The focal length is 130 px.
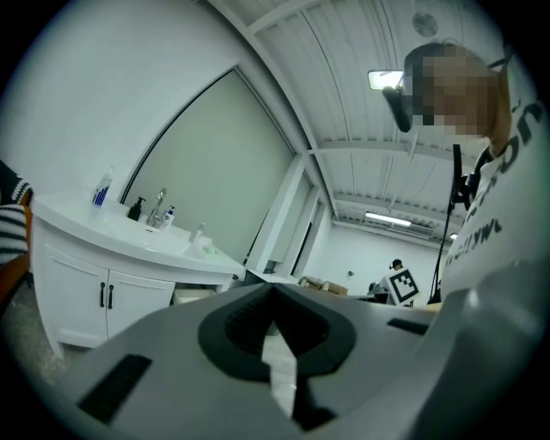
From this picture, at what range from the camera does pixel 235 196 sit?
1.425 meters

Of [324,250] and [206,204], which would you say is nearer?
[206,204]

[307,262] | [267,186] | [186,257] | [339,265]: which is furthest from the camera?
[339,265]

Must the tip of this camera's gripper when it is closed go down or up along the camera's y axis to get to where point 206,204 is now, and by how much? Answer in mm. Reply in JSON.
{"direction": "up", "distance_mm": 208}

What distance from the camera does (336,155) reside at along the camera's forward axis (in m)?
2.120

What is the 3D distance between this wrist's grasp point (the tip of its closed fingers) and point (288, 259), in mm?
2556

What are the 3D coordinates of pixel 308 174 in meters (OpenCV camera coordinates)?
(0.689, -0.947, 2.499)

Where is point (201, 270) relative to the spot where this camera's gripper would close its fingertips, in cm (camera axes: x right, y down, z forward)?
(-35.6, 18.3, 43.7)

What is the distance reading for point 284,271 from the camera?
2501 mm

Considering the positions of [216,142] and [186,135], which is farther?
[216,142]

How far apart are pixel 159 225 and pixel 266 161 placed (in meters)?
1.442

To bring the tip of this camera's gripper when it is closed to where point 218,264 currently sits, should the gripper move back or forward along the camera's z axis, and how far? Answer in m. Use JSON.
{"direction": "forward", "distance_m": 0.514}

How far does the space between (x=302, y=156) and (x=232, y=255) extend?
1863 millimetres

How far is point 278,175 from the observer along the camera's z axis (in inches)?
74.91

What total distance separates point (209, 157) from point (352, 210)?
395.1 centimetres

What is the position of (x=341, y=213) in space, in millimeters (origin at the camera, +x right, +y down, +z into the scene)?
(2267, -241, 4126)

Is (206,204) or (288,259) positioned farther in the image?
(288,259)

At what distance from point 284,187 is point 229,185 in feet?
2.936

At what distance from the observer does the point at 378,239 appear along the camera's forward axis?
11.615 feet

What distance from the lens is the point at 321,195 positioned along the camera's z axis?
3.094 m

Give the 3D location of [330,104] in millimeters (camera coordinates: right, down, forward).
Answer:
(733, -1540, 1295)

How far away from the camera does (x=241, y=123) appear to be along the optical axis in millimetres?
1218

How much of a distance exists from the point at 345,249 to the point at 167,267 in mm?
4544

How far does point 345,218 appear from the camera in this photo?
425.3 cm

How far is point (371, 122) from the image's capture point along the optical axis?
125.6 centimetres

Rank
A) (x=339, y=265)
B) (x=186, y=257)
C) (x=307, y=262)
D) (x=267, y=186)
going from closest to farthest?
(x=186, y=257) < (x=267, y=186) < (x=307, y=262) < (x=339, y=265)

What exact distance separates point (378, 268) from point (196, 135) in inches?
199.42
